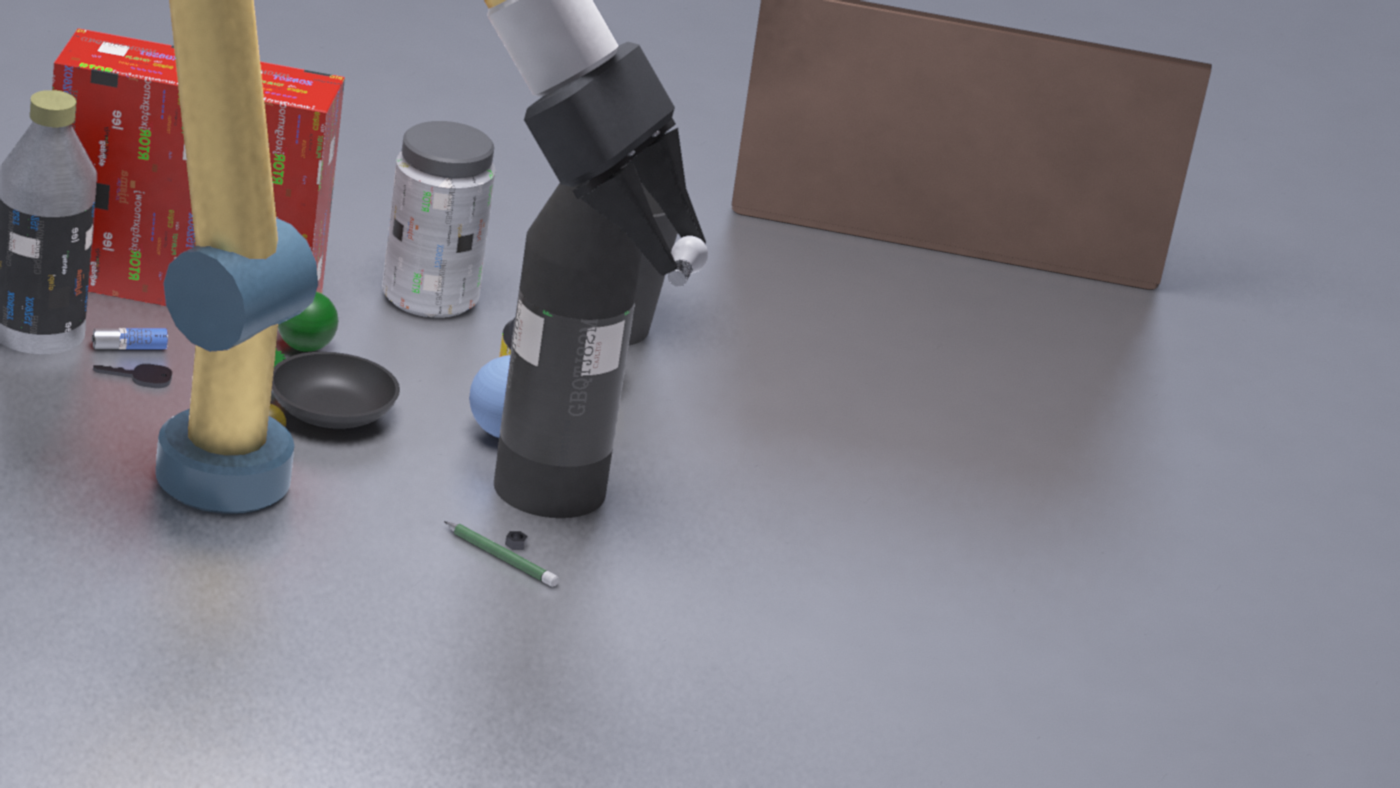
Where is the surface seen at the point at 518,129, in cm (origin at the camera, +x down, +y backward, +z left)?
(-20.9, -314.1, 14.3)

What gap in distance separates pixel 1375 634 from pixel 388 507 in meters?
0.660

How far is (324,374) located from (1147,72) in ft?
2.140

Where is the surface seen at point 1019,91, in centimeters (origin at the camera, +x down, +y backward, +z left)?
(-22.4, -294.5, -23.6)

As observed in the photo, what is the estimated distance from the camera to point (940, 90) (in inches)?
116.35

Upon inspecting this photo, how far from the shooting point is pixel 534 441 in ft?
8.544

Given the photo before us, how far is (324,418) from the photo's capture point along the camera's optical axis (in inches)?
104.86

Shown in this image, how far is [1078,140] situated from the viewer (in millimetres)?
2965

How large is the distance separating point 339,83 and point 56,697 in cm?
57.5

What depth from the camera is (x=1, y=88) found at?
121.10 inches

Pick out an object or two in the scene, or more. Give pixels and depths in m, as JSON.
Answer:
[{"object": "ball", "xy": [311, 325], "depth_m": 2.753}, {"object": "laptop", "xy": [967, 138], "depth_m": 2.980}]

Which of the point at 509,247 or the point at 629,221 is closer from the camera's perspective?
the point at 629,221

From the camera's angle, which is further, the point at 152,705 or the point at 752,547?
the point at 752,547

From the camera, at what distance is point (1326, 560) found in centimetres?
272.3

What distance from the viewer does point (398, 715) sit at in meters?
2.402

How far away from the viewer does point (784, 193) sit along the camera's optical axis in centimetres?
304.1

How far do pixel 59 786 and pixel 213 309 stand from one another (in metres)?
0.361

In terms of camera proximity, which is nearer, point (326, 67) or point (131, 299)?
point (131, 299)
